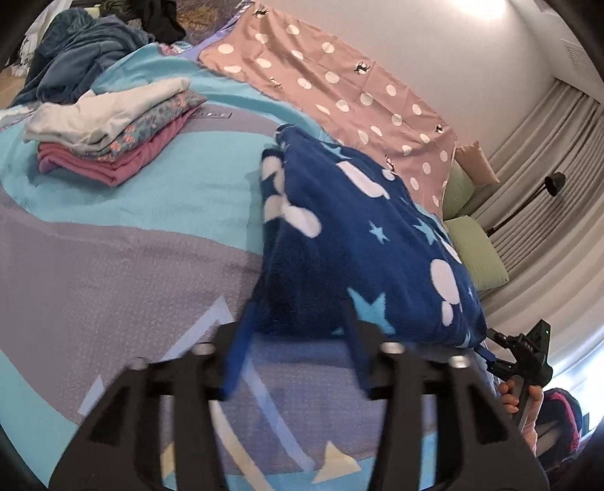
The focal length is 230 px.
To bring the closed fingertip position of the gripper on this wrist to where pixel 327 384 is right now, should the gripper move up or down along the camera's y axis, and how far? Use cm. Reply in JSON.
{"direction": "down", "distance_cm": 6.2}

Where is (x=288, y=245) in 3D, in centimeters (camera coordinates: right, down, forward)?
(-0.6, 0.0, 15.0)

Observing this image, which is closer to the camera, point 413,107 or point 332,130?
point 332,130

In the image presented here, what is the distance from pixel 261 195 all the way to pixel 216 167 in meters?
0.076

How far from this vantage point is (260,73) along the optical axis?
69.0 centimetres

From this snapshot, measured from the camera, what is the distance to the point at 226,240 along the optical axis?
18.5cm

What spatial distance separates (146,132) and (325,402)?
35.4 cm

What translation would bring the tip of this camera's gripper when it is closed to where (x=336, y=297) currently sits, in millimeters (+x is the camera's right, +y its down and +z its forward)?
(25, -1, 18)

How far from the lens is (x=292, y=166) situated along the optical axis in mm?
209

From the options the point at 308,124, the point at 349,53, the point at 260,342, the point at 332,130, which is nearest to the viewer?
the point at 260,342

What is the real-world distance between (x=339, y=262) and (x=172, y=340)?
121 millimetres

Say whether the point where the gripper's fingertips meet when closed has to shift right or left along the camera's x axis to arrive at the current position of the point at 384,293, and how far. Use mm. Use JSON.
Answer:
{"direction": "right", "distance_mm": 64}

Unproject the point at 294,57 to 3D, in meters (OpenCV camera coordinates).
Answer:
(-0.020, -0.830, 0.778)

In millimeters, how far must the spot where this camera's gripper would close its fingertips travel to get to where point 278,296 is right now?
17

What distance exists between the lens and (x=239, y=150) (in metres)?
0.298

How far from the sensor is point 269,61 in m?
0.752

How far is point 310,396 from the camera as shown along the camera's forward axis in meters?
0.129

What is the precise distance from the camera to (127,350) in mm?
104

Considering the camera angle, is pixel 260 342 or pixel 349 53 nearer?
pixel 260 342

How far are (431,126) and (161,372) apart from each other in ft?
4.855

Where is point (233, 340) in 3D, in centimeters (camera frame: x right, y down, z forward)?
(-2.5, 3.6, 8.1)

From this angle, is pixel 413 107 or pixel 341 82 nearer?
pixel 341 82

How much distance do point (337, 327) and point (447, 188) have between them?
56.66 inches

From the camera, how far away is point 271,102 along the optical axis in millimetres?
560

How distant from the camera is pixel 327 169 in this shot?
233 millimetres

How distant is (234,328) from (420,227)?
28.3 centimetres

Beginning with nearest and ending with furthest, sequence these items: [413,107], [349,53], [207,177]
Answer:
[207,177]
[349,53]
[413,107]
